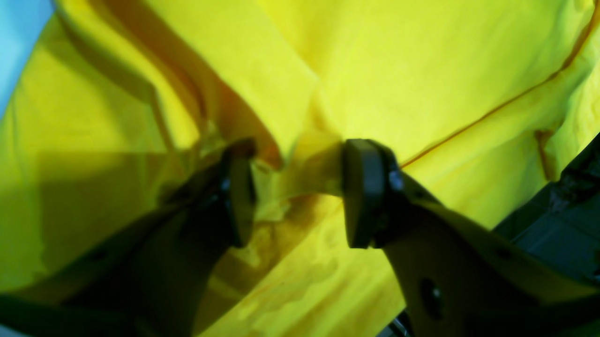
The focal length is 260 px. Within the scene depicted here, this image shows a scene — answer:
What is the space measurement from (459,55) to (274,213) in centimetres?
14.8

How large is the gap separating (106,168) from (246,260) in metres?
0.073

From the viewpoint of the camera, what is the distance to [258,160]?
4.40 inches

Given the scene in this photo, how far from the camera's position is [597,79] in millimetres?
227

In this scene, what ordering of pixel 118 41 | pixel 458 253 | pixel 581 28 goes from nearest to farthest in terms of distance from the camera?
pixel 458 253
pixel 118 41
pixel 581 28

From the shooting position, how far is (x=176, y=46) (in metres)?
0.092

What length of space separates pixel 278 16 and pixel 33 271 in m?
0.143

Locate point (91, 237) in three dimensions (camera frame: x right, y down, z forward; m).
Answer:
(-0.087, 0.027, 0.102)

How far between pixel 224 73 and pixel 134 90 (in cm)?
3.4

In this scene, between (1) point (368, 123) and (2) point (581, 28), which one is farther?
(2) point (581, 28)

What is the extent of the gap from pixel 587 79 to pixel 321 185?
0.906 feet

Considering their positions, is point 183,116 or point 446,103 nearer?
point 183,116

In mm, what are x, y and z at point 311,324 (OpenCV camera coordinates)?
(4, 96, 158)

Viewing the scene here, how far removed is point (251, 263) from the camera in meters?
0.131

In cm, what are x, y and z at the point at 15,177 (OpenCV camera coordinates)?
(-10.3, 0.2, 8.9)

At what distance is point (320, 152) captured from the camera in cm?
11.7

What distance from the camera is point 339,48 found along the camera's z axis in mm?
124

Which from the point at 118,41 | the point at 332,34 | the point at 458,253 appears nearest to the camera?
the point at 458,253

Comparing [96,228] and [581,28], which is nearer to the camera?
[96,228]

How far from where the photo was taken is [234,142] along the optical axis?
0.370ft

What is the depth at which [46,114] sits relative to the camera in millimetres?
88

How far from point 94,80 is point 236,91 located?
0.162 feet

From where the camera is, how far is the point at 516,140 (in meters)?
0.199
